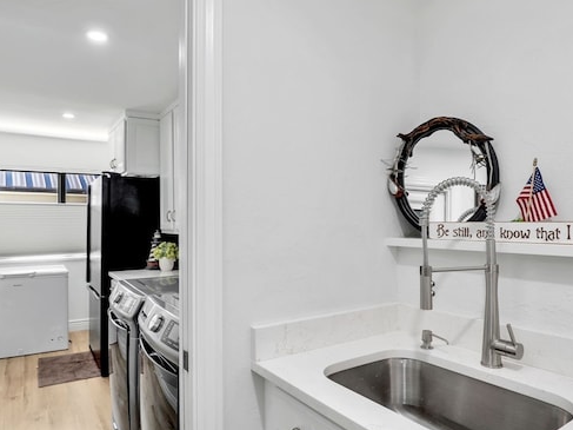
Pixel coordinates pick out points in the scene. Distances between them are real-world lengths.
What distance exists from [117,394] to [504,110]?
2190 millimetres

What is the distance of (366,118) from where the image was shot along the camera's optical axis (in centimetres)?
154

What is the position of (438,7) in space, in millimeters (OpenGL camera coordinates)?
(576, 792, -1641)

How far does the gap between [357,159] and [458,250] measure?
1.53 feet

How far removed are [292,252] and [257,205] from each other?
0.65 feet

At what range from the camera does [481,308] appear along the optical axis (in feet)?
4.70

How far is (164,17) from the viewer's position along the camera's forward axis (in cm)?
205

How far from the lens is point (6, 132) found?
4.44 metres

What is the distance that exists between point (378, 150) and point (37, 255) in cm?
462

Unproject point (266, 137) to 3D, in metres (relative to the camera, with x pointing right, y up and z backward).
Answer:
(-0.06, 0.24, -1.28)

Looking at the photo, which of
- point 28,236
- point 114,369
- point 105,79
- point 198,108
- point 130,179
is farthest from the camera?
point 28,236

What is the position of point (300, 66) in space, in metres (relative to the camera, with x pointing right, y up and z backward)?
(0.04, 0.48, -1.36)

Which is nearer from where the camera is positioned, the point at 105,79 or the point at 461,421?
the point at 461,421

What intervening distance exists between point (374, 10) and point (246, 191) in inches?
34.4

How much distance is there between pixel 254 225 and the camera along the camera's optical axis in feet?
4.13

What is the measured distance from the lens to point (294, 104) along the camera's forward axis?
4.42 feet

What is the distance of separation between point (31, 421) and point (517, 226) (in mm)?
3019

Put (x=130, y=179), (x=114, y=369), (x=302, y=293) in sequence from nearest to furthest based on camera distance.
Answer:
(x=302, y=293) → (x=114, y=369) → (x=130, y=179)

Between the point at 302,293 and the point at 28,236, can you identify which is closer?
the point at 302,293

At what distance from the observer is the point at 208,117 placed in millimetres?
1161

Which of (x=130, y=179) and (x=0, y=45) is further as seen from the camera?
(x=130, y=179)

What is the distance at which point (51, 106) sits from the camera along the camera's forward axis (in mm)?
3479

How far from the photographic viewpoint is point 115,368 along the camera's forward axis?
216 cm
